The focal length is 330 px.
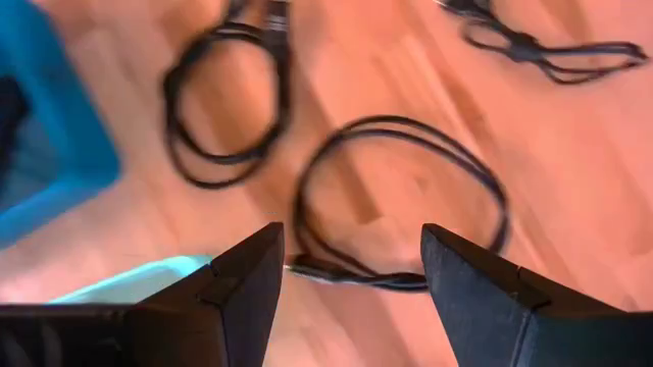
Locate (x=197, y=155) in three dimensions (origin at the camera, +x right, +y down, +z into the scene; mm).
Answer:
(-104, -25, 261)

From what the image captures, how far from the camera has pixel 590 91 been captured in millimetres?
247

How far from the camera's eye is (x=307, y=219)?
0.261 m

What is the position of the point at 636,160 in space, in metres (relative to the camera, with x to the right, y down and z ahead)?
(0.230, -0.019, 0.244)

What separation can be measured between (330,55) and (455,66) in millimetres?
98

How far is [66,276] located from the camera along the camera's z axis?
0.276 meters

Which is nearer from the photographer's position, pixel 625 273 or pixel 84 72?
pixel 625 273

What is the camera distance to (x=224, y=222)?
0.874 ft

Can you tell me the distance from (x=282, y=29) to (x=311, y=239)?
0.528 ft

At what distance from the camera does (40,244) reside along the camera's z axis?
10.93 inches

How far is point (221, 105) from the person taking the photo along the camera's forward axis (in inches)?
10.52

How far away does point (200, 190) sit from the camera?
0.879 feet

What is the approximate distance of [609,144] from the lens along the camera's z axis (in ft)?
0.806

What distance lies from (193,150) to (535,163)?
0.868 feet

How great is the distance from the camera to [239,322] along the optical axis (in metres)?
0.064

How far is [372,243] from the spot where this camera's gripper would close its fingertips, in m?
0.152

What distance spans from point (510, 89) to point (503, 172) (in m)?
0.064

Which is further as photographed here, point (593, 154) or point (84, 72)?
point (84, 72)

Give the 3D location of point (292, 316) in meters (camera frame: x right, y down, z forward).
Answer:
(-0.029, 0.103, 0.262)

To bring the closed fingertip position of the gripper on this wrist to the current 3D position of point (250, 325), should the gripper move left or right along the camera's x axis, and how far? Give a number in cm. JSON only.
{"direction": "left", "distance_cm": 2.7}

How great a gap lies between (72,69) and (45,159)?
9.0cm

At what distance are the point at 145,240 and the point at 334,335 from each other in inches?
6.79

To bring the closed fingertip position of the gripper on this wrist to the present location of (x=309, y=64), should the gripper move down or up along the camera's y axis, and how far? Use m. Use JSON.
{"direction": "up", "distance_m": 0.116}

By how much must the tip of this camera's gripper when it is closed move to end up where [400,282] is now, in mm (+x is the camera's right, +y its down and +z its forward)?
(42, 52, 132)
